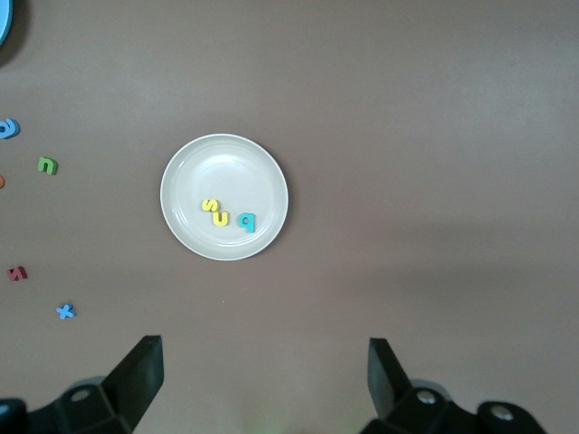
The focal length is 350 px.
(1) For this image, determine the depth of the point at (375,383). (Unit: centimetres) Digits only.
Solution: 13
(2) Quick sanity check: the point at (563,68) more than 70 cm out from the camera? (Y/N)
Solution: N.
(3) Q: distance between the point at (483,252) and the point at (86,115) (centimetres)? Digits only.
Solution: 67
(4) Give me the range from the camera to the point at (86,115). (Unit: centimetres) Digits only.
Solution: 54
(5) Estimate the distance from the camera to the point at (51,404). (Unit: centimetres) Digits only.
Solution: 10
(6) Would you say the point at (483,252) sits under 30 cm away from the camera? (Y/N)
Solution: N.
